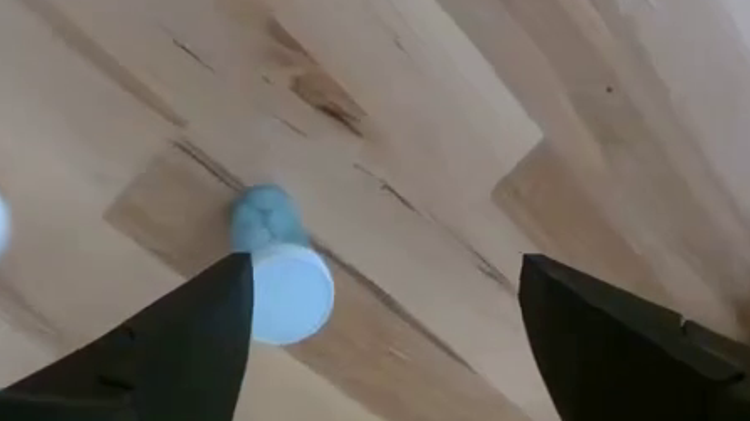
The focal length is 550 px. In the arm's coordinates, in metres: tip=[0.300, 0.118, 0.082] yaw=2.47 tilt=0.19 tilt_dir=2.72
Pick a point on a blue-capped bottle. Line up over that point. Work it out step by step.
Blue-capped bottle: pixel (281, 267)
Spot straight below the gripper: (323, 156)
Error right in the picture ≈ -0.020 m
Error up in the picture ≈ -0.012 m
Picture right, in the arm's axes = (cos(yaw), sin(yaw)) = (cos(2.47), sin(2.47)) = (-0.783, 0.622)
Picture up, in the arm's axes = (-sin(yaw), cos(yaw)) = (-0.622, -0.783)
Move = error right × picture right + error up × picture up = -0.020 × (-0.783, 0.622) + (-0.012) × (-0.622, -0.783) = (0.023, -0.003) m
Target = tip + move = (0.300, 0.118) + (0.023, -0.003) = (0.323, 0.115) m
Length of the move = √(0.023² + (-0.003)²) = 0.023 m
Already lined up (within 0.02 m)? 0.023 ≥ 0.02, so no
